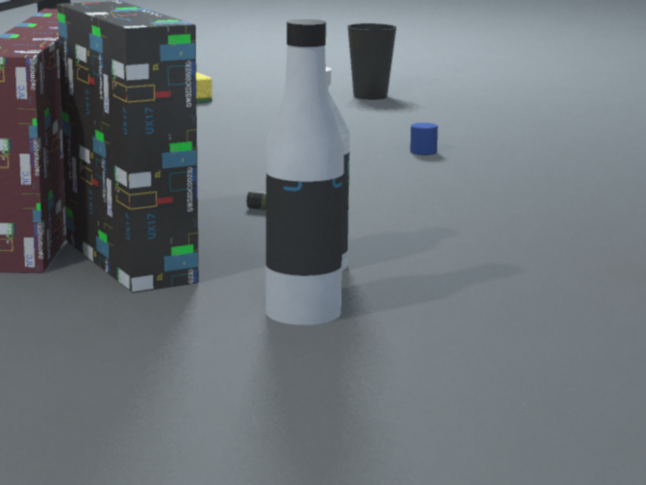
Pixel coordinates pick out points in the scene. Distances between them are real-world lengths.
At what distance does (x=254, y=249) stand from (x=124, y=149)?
0.196 meters

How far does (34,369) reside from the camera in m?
1.001

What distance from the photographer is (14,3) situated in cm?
183.9

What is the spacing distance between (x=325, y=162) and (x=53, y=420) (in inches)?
11.38

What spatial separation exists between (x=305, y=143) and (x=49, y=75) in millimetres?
286

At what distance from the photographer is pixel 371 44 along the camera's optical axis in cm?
196.9

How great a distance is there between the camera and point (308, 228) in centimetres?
107.4

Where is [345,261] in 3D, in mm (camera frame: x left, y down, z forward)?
(-20, 16, 1234)

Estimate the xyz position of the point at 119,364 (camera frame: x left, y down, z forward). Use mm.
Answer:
(146, 87, 1012)

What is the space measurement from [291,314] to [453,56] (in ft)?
4.510

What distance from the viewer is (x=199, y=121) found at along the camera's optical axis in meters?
1.835

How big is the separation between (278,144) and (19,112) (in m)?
0.244

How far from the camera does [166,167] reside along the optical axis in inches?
45.27

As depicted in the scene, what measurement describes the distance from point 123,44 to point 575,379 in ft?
1.429

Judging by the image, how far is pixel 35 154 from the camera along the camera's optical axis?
1.181 metres

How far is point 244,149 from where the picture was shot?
1.682 metres

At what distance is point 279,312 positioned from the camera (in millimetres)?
1100

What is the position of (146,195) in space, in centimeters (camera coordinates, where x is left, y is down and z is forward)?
(14.3, -3.8, 114.8)
